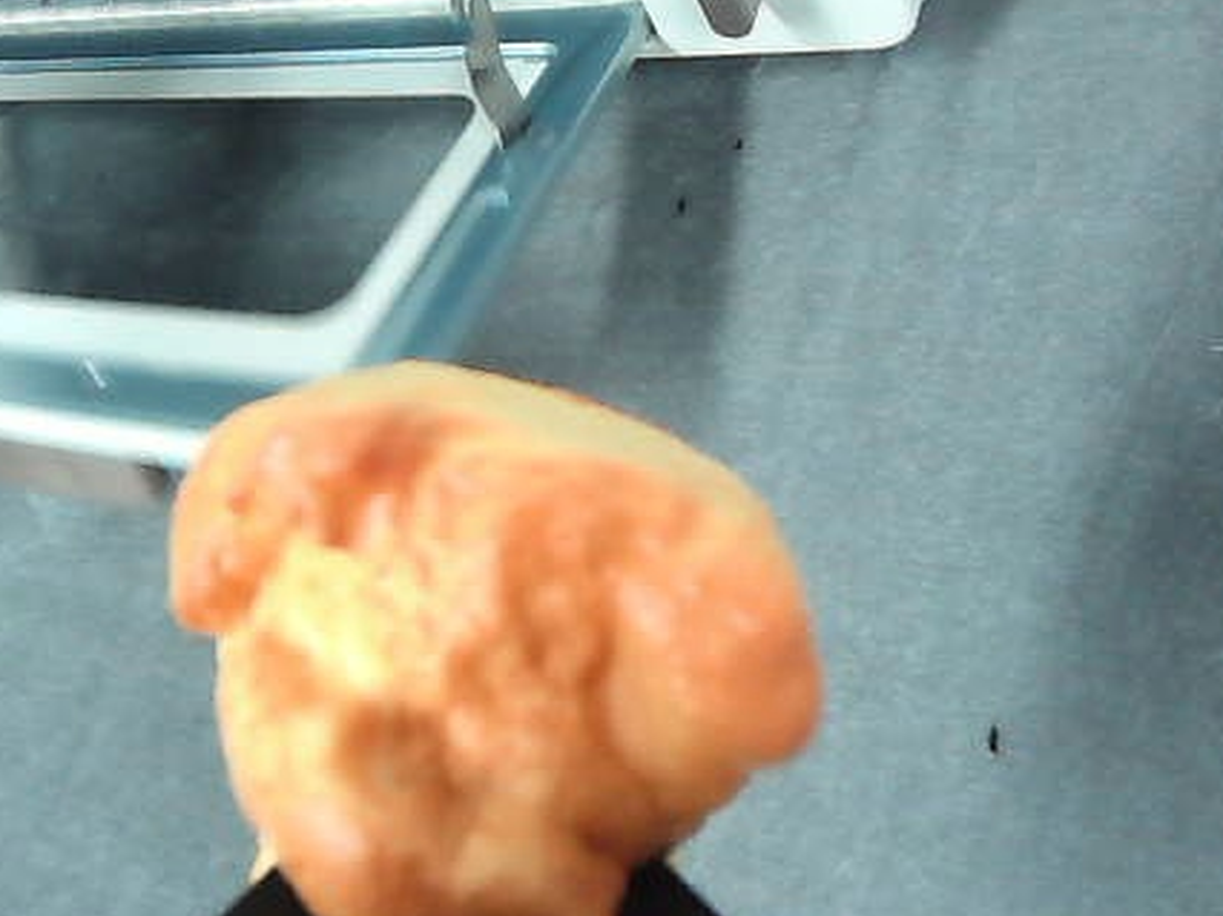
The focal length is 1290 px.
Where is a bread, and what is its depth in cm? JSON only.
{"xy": [492, 659], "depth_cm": 8.5}
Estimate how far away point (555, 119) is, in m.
0.325
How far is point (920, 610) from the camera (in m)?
0.301
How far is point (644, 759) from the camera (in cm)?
8.6
